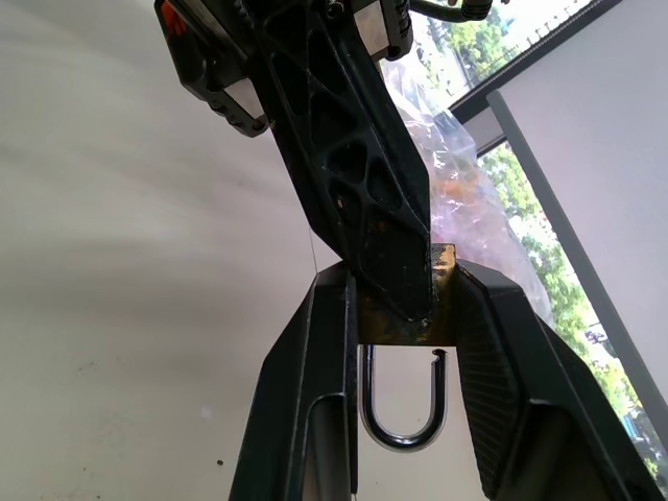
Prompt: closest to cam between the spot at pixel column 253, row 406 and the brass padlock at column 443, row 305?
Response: The spot at pixel column 253, row 406

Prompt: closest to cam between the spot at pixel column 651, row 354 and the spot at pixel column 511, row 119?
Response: The spot at pixel column 651, row 354

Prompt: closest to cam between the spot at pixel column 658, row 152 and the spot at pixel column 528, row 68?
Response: The spot at pixel column 658, row 152

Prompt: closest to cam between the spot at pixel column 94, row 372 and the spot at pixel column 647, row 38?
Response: The spot at pixel column 94, row 372

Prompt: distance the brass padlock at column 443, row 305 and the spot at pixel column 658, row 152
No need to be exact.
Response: 803 mm

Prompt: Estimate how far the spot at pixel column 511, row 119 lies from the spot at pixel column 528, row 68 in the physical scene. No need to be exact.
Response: 293 mm

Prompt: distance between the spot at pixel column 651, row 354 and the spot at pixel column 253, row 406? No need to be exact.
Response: 764 mm

